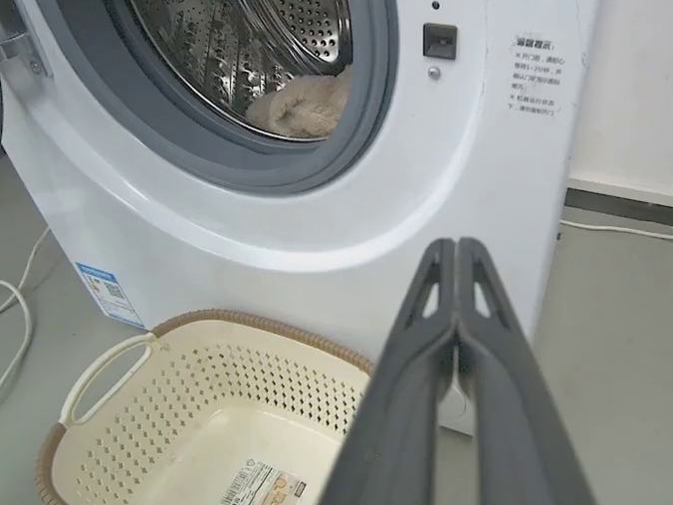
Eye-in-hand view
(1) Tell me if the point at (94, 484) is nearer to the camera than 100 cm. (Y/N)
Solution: Y
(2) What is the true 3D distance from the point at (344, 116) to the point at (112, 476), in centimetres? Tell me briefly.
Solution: As the crow flies, the point at (344, 116) to the point at (112, 476) is 46.3 cm.
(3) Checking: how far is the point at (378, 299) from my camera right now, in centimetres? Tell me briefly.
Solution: The range from the camera to the point at (378, 299) is 47.6 cm.
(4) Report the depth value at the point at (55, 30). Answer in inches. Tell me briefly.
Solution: The z-distance from the camera to the point at (55, 30) is 18.9 in.
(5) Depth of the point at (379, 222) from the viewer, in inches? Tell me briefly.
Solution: The estimated depth of the point at (379, 222) from the camera is 17.1 in.
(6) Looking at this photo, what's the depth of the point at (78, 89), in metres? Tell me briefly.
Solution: From the viewpoint of this photo, the point at (78, 89) is 0.522 m away.
